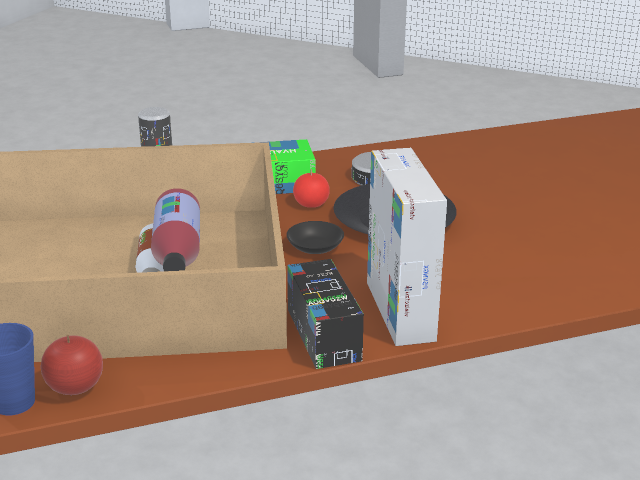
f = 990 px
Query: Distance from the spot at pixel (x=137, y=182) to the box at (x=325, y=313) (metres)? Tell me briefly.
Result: roughly 0.50 metres
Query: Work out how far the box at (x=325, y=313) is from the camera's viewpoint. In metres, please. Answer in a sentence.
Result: It's 1.23 metres away.
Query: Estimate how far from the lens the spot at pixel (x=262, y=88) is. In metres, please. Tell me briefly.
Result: 3.98 metres, roughly.
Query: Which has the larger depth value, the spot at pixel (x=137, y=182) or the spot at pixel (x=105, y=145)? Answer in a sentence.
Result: That's the spot at pixel (x=105, y=145).
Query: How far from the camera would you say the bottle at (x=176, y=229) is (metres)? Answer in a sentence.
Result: Its depth is about 1.36 metres.
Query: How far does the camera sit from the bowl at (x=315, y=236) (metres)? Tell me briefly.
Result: 1.55 metres, roughly.
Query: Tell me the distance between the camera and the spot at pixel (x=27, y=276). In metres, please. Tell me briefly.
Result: Around 1.44 metres.
